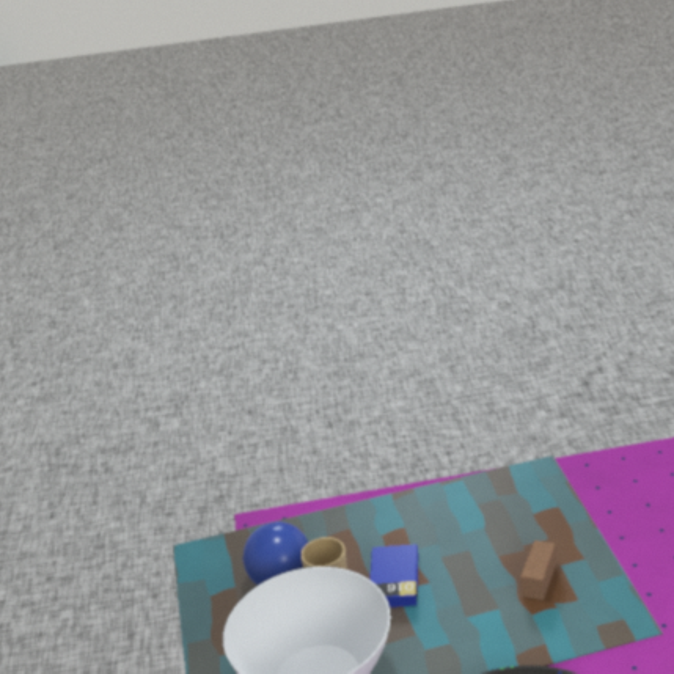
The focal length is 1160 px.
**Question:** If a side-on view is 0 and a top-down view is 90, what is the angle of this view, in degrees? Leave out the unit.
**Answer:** 30

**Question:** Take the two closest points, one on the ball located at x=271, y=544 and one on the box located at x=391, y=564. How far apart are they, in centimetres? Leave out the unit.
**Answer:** 6.0

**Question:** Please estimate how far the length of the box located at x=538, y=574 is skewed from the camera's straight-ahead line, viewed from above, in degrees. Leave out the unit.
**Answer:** 27

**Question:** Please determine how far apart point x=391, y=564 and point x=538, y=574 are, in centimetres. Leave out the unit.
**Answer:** 14.8

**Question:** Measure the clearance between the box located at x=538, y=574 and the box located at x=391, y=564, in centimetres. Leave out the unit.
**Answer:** 10.1

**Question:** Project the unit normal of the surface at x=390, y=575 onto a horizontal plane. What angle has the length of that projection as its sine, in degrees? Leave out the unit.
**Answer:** 0

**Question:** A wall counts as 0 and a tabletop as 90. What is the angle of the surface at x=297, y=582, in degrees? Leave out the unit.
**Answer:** 18

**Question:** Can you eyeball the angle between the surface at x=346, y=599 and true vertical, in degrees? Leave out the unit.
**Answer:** 26

